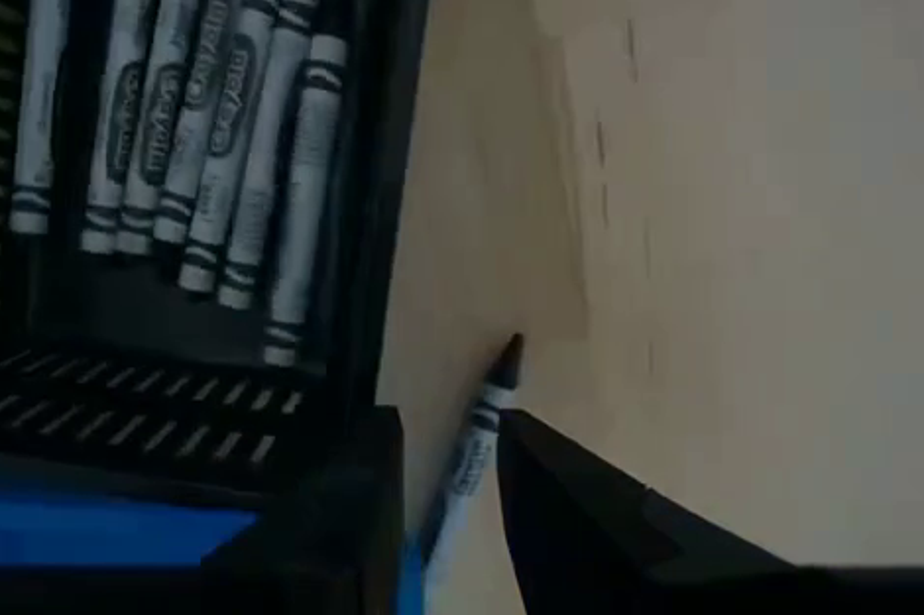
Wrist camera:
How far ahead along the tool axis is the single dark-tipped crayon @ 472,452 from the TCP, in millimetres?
44

